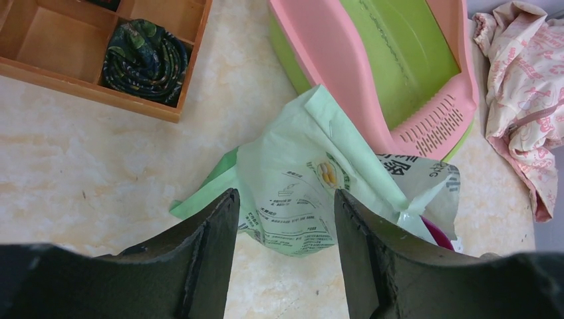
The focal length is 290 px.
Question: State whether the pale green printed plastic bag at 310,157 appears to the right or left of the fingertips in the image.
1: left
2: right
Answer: 2

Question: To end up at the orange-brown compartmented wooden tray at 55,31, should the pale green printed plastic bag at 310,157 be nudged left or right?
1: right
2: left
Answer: 2

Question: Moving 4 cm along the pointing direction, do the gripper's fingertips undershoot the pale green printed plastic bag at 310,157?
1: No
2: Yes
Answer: 2

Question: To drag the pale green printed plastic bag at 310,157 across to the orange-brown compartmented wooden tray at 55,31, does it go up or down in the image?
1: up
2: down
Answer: 1

